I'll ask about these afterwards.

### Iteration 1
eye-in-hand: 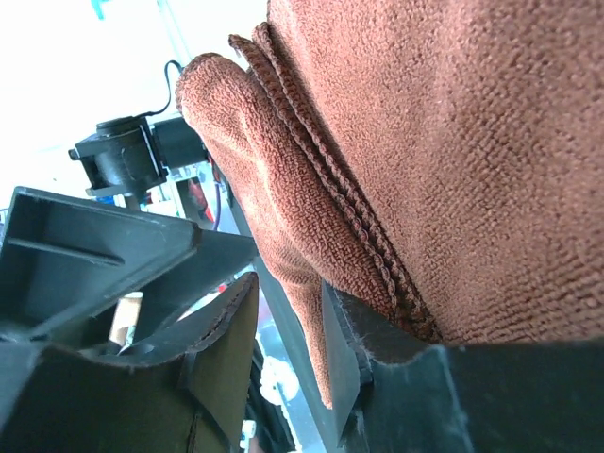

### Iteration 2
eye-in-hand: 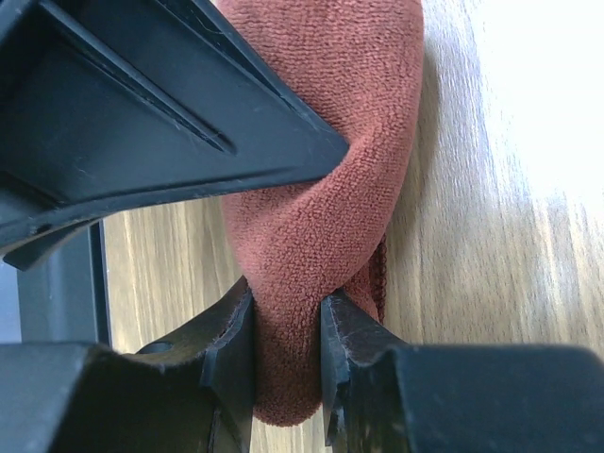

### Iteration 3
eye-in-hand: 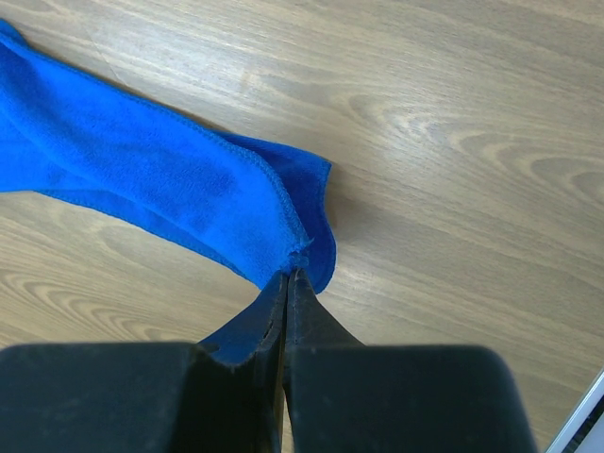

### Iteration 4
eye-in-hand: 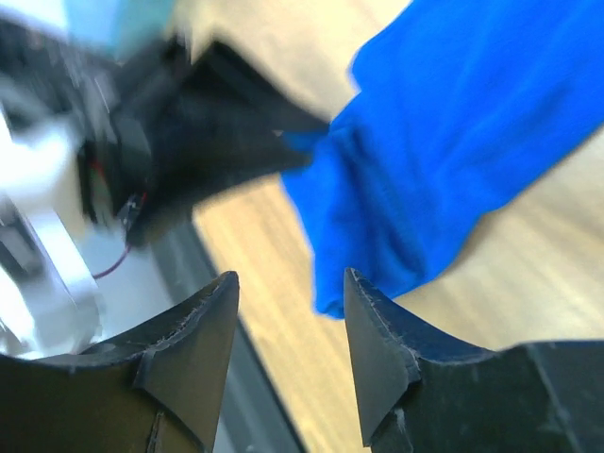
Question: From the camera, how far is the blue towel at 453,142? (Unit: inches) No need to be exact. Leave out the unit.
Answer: 9

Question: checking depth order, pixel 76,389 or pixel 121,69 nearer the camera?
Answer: pixel 76,389

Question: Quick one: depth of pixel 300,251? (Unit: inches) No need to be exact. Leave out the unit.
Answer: 14

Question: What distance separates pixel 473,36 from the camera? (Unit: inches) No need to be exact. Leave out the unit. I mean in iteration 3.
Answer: 8

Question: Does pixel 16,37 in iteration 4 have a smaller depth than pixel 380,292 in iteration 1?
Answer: no

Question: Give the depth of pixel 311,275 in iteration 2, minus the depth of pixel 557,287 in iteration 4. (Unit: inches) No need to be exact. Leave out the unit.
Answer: -4

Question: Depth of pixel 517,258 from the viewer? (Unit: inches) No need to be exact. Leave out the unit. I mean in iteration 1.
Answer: 3

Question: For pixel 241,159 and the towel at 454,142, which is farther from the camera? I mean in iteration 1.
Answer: pixel 241,159

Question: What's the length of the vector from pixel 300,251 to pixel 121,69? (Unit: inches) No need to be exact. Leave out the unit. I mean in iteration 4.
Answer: 9

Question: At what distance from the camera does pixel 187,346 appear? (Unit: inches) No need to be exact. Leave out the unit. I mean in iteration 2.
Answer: 3

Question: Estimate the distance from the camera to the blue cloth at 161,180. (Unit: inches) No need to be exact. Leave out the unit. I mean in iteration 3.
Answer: 10

